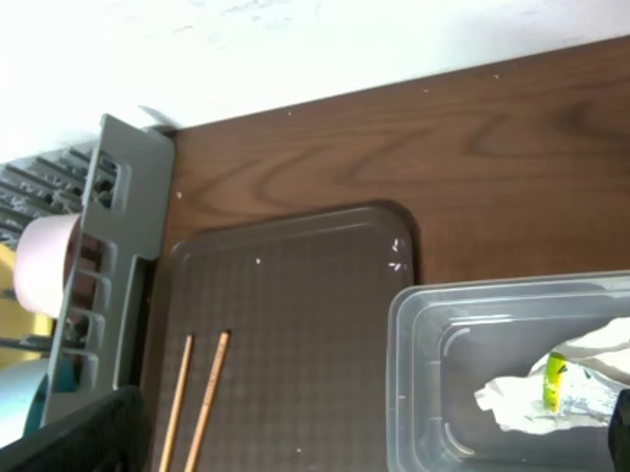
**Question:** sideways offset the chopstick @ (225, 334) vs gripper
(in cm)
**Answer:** Left by 15.5 cm.

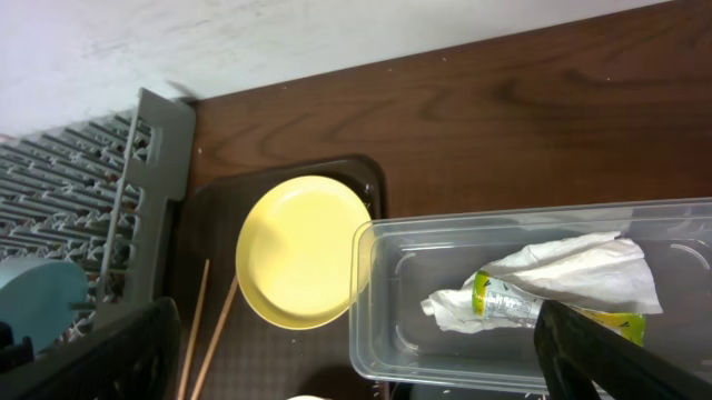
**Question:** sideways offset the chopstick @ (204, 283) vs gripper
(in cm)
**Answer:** Left by 20.3 cm.

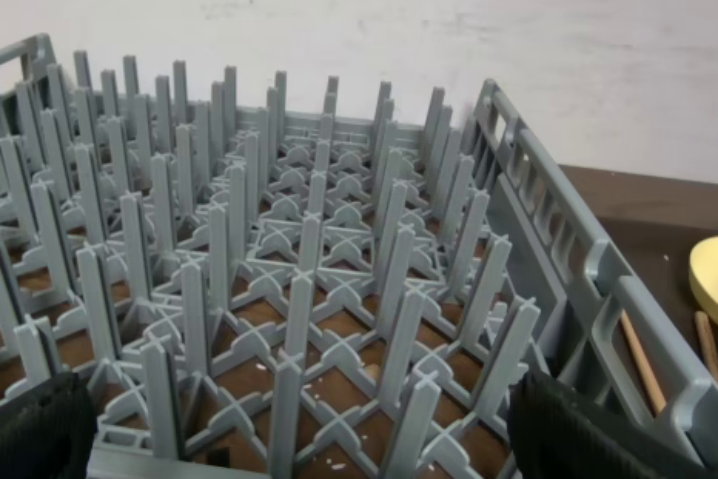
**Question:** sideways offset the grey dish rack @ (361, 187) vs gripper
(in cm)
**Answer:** Right by 6.1 cm.

